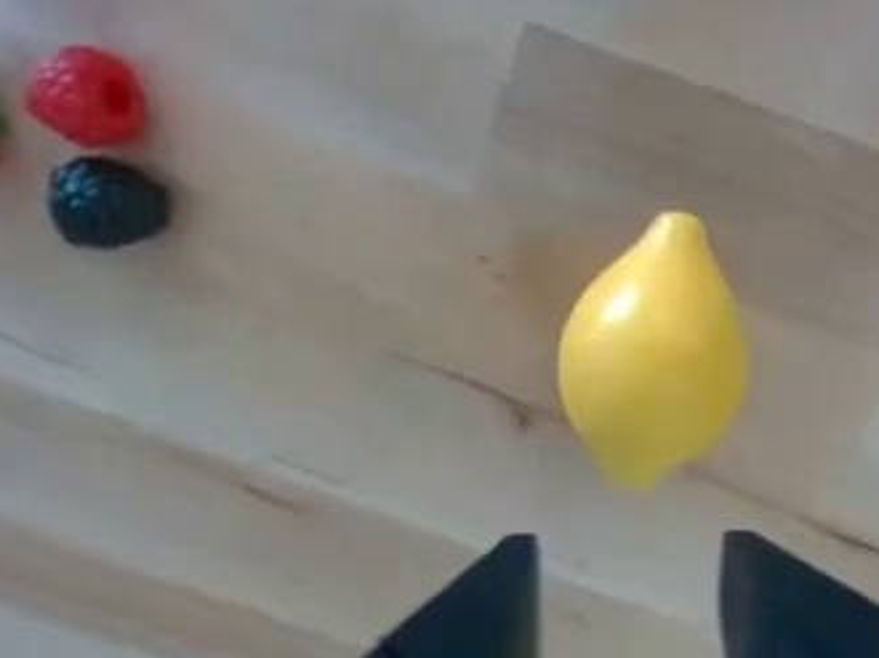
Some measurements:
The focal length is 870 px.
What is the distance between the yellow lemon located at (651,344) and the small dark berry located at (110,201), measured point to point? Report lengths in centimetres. 13.4 cm
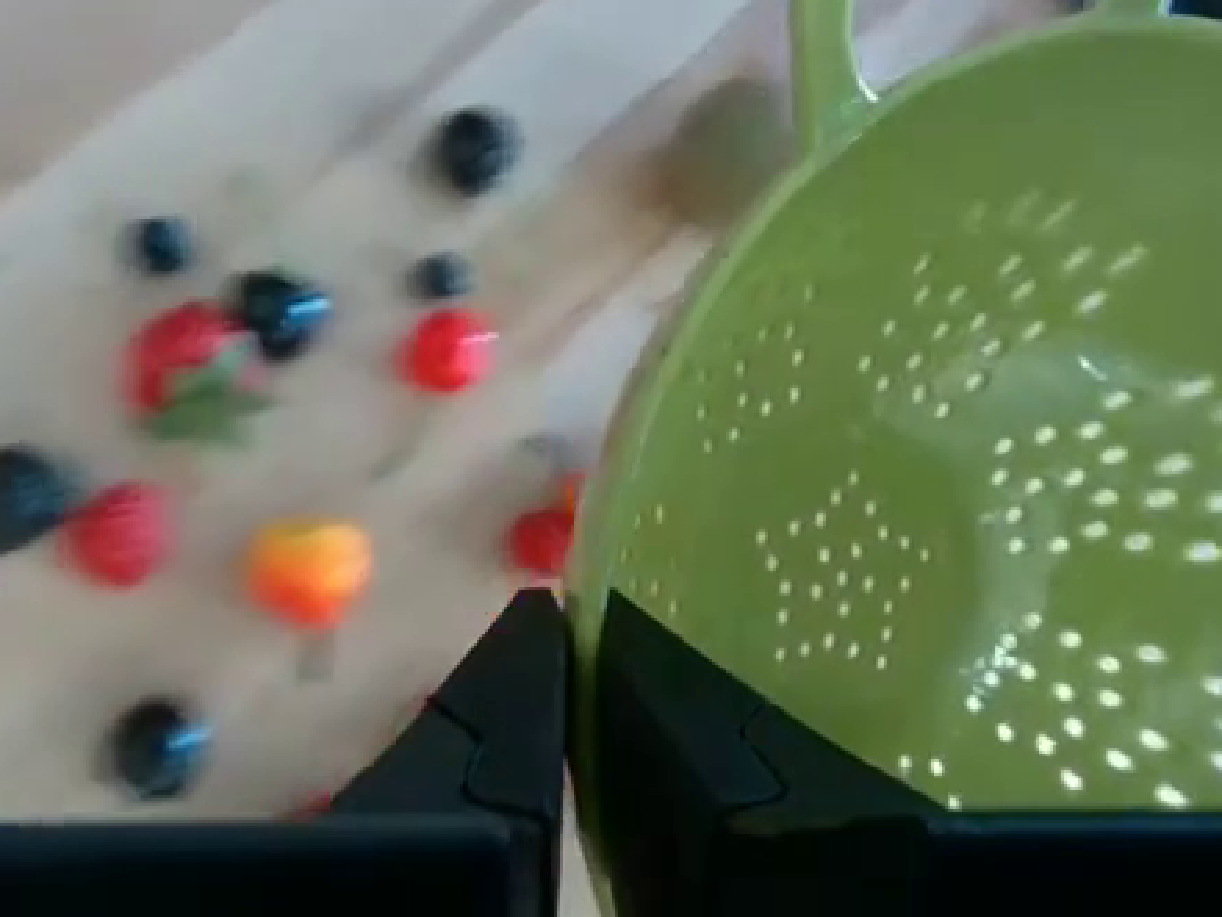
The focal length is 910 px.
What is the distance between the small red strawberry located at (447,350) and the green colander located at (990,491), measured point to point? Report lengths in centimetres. 14.8 cm
